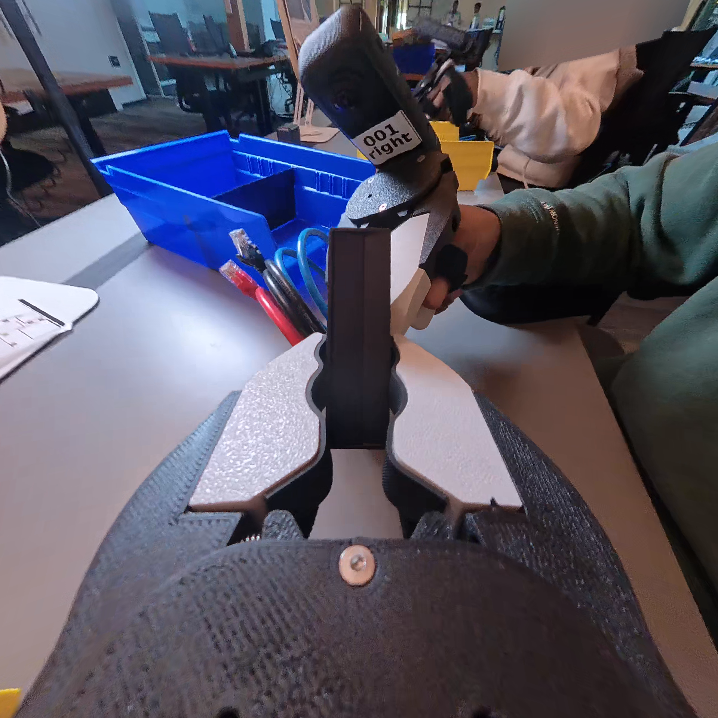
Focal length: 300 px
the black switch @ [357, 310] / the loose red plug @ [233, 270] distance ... 10.0 centimetres
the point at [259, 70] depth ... 279.8 centimetres
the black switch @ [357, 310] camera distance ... 11.4 centimetres
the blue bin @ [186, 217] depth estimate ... 34.2 centimetres
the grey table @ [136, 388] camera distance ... 26.7 centimetres
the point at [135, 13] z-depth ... 420.9 centimetres
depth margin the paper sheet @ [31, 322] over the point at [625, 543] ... 11.4 centimetres
